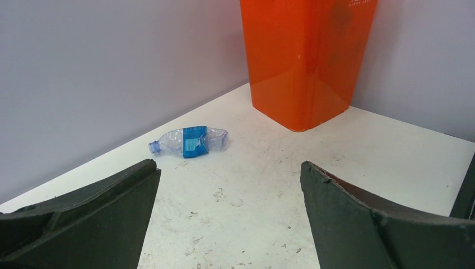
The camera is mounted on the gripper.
Out of the bin and the bottle near (187,142), the one further from the camera is the bottle.
Based on the photo, the length of the bottle near (187,142) is estimated at 203 millimeters.
